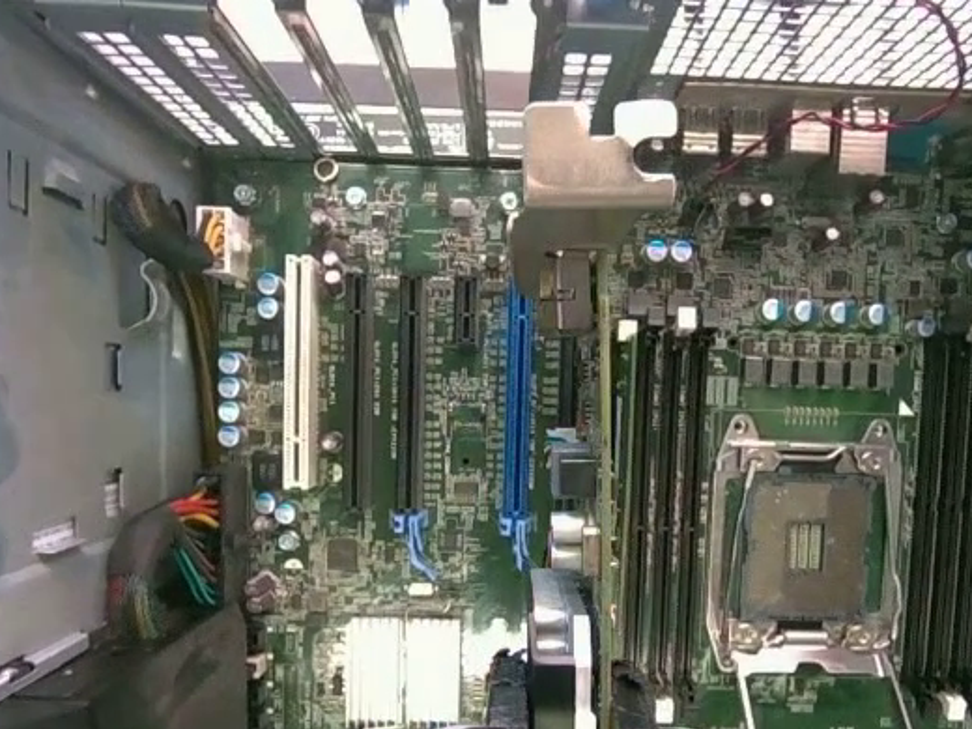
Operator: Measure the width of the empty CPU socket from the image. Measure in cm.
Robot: ~7.4 cm
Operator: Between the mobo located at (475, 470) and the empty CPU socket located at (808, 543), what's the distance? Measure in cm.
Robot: ~13.5 cm
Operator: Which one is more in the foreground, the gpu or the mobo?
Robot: the gpu
